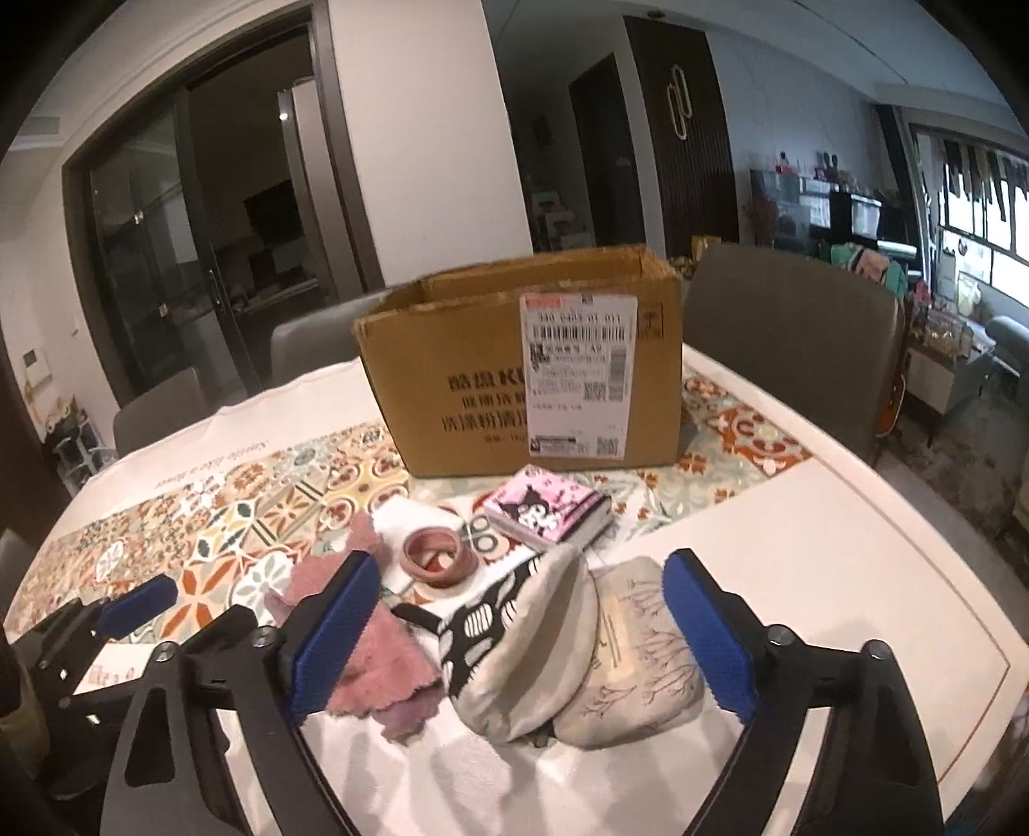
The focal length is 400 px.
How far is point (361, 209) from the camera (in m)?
1.192
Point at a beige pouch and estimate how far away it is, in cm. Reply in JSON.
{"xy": [644, 663], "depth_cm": 16.0}
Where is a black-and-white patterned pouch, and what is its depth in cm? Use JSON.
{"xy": [509, 644], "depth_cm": 14.3}
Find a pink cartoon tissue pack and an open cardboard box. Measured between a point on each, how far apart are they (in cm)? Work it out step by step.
Pink cartoon tissue pack: pixel (547, 508), depth ≈ 24.6 cm
Open cardboard box: pixel (515, 373), depth ≈ 26.7 cm
Gap across the image ≈ 9.1 cm
Depth gap = 26.7 - 24.6 = 2.1 cm
Total distance = √(gap across the image² + depth gap²) = √(9.1² + 2.1²) = 9.3 cm
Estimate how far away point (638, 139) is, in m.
1.988
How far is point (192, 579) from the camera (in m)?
0.270
